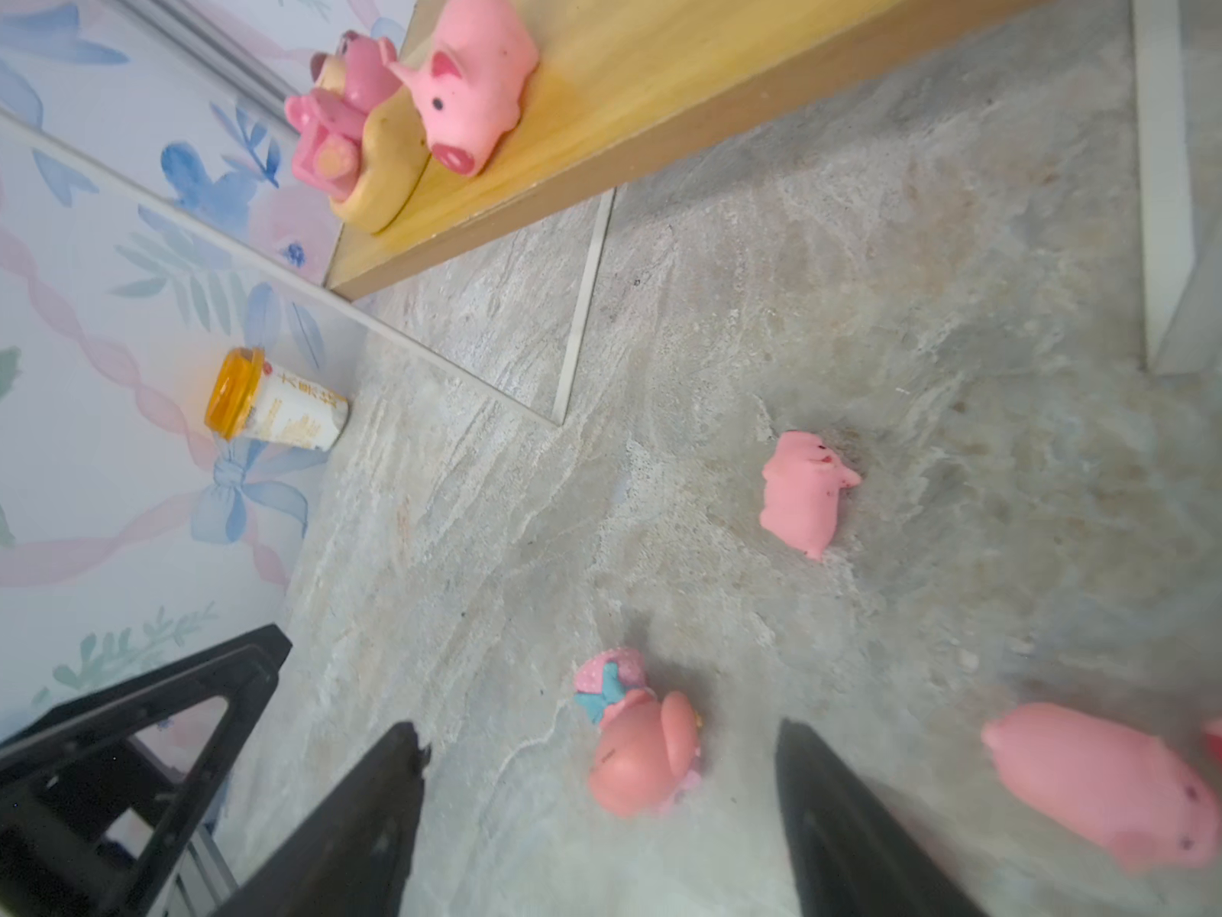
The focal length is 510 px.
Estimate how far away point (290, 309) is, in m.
0.606
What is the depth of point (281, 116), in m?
0.584
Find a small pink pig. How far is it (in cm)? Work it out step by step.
Pixel: (1084, 769)
Edge pixels: (1073, 831), (1139, 732)
Apparent size = √((1139 - 1073)² + (831 - 732)²) = 119 px
True size ≈ 3.3 cm
Distance = focal length × true size / apparent size = 510 × 3.3 / 119 = 14.1 cm
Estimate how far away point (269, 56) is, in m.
0.549
